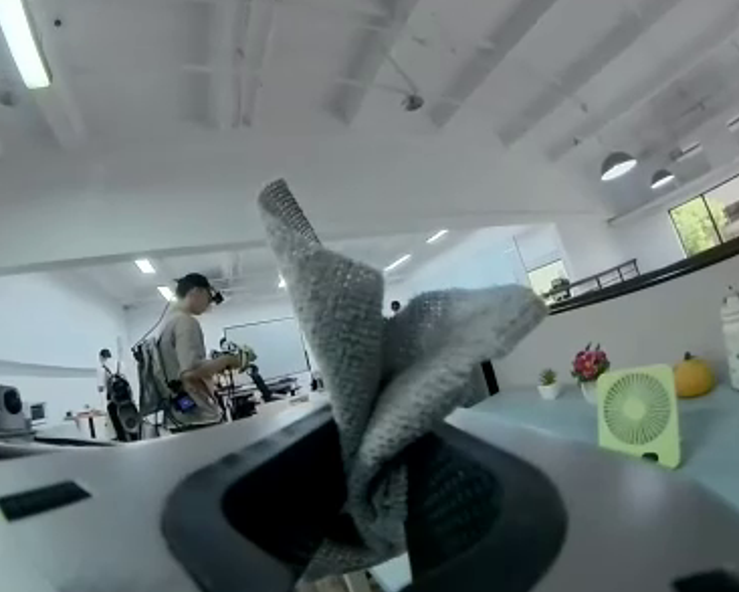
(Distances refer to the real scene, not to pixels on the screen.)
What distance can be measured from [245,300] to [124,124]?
4150mm

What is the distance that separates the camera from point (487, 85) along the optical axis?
3.104 meters

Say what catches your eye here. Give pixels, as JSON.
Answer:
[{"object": "grey cloth", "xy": [370, 334]}]

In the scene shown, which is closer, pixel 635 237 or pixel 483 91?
pixel 483 91

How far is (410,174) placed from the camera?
11.117 feet

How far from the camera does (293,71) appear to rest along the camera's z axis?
2.349 meters

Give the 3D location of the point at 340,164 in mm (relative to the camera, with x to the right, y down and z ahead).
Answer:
(-321, -1394, 3033)

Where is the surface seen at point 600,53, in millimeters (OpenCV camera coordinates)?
(3024, -2988, 2545)

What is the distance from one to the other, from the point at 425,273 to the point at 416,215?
12.146ft

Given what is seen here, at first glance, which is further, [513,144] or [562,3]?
[513,144]

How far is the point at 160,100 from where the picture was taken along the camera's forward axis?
6.802ft

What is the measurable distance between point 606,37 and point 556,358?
4.407 metres

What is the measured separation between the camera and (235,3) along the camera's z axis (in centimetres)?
134.7

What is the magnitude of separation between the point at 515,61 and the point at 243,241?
3.687 metres

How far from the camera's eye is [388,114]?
3.211 m

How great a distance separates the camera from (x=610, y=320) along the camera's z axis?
734mm

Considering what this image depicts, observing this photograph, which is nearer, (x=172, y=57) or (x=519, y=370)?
(x=519, y=370)

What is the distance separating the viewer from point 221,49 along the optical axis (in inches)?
66.29
